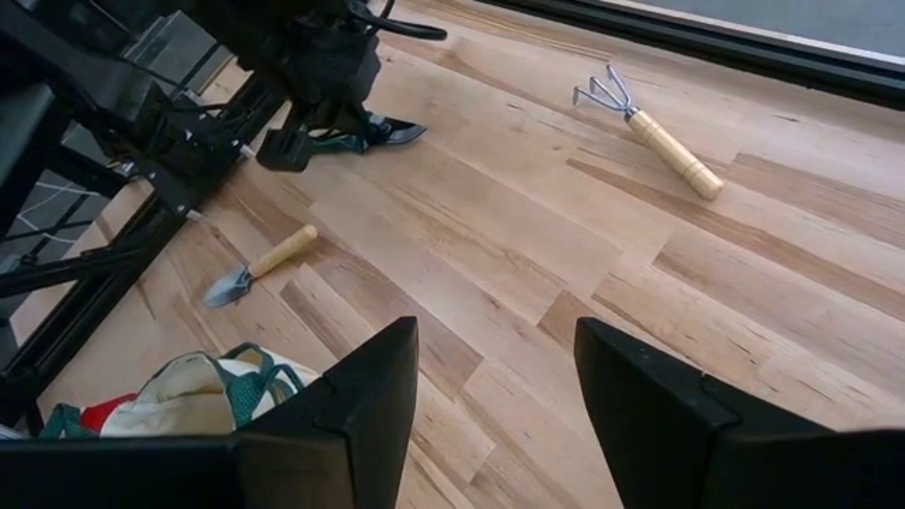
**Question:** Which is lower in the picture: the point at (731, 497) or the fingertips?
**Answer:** The point at (731, 497) is lower in the picture.

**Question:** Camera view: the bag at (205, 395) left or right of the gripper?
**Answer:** Left, no doubt.

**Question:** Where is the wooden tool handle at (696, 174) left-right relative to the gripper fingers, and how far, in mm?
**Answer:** 168 millimeters right to line up with the wooden tool handle at (696, 174).

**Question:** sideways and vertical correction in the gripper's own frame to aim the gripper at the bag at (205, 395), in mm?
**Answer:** The in-plane displacement from the gripper axis to the bag at (205, 395) amounts to 207 millimeters left and 166 millimeters down.

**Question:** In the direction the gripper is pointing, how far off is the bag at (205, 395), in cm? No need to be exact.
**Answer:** Close to 19 centimeters.

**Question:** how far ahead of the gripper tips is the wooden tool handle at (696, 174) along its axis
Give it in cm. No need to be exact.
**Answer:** 25 centimeters along the approach axis.

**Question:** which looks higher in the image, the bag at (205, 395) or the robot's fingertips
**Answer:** In the image, the robot's fingertips appear higher than the bag at (205, 395).

